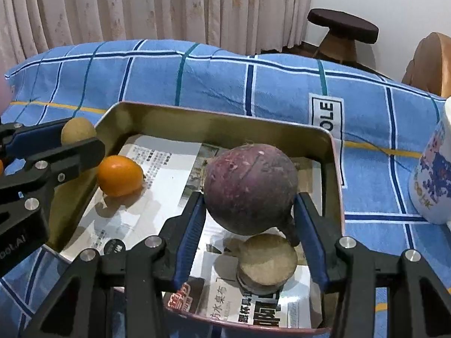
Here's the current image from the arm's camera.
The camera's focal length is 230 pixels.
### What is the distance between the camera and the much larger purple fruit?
3.8 in.

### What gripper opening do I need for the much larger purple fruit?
1.7 in.

